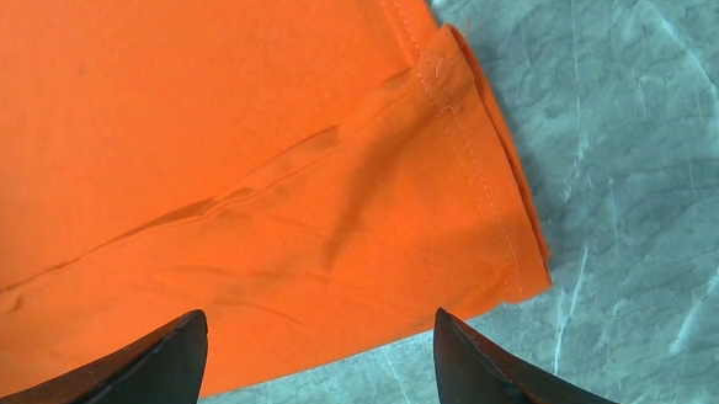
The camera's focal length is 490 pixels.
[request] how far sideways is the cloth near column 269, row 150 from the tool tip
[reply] left 3.0 centimeters
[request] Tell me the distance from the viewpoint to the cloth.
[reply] 25.0 centimeters
